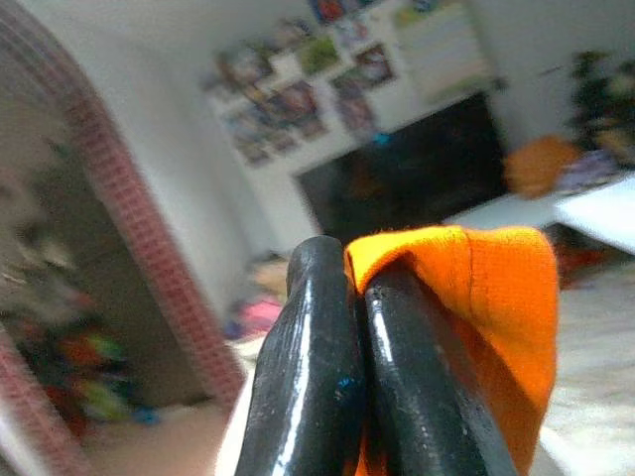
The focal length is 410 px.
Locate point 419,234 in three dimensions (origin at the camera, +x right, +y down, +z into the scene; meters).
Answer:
(0.019, -0.001, 0.080)

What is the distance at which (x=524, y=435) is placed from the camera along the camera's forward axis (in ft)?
0.285

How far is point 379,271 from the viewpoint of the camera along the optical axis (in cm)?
7.9

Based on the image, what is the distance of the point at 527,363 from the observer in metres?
0.085

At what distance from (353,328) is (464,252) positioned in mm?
28

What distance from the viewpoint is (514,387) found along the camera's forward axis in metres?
0.086

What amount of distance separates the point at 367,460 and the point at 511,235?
50 millimetres

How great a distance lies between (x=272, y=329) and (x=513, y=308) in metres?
0.048

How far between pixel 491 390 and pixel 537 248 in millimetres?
32

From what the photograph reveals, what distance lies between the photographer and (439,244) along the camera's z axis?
0.079 meters

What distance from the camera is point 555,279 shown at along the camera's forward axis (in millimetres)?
81

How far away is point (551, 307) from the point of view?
0.265 ft

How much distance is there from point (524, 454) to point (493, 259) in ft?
0.148

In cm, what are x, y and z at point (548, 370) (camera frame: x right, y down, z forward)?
(4.8, 2.8, 8.5)

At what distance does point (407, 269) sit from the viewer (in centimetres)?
8.1

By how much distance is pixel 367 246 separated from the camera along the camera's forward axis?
8.5 cm

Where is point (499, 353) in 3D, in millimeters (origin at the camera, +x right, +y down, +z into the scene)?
(38, 25, 85)
